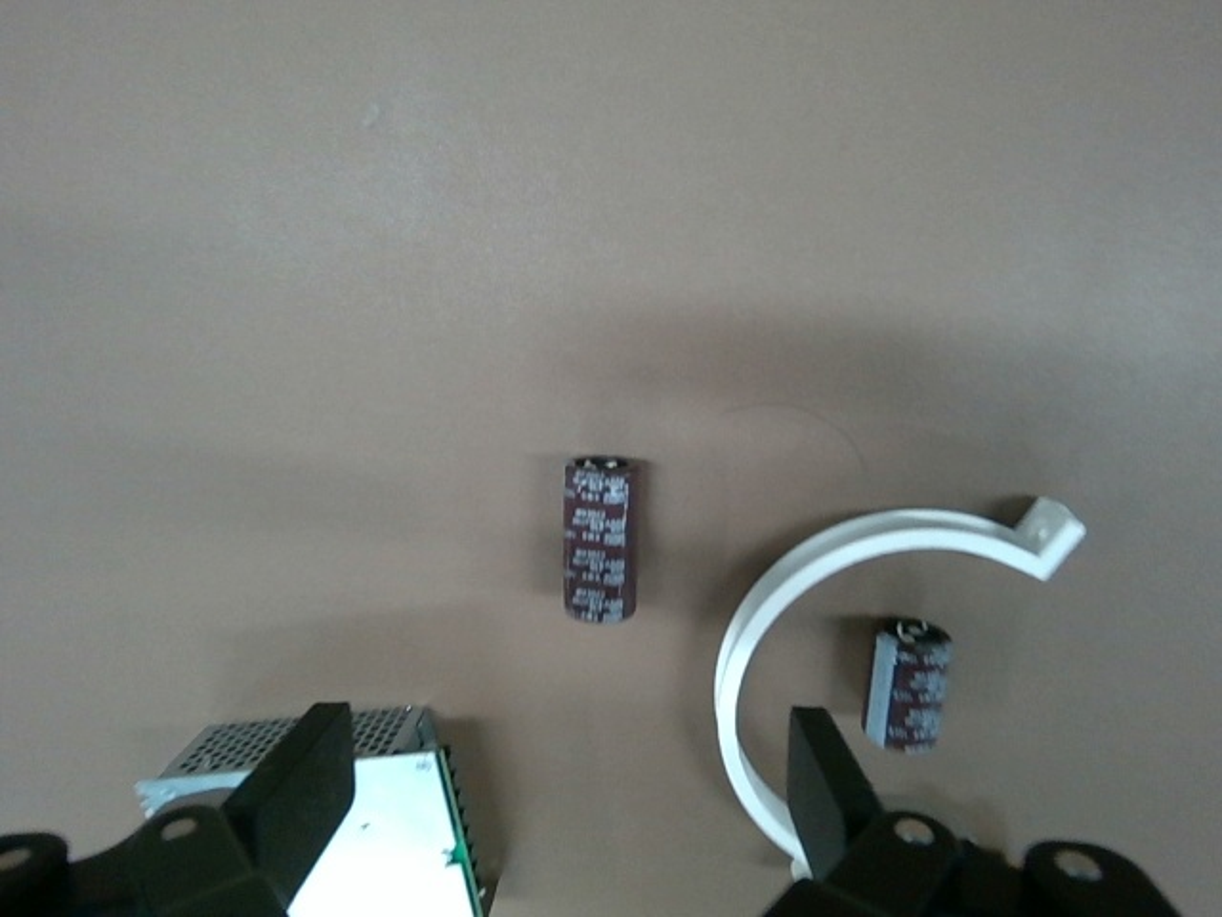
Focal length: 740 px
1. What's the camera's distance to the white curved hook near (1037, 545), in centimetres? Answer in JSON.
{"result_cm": 28.1}
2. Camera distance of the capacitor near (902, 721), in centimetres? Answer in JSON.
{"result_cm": 29.2}
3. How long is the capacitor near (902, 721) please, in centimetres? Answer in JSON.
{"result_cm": 5.2}
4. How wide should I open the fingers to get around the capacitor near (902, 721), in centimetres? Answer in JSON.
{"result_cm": 2.9}
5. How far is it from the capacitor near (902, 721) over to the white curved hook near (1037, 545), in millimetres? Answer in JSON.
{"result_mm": 86}
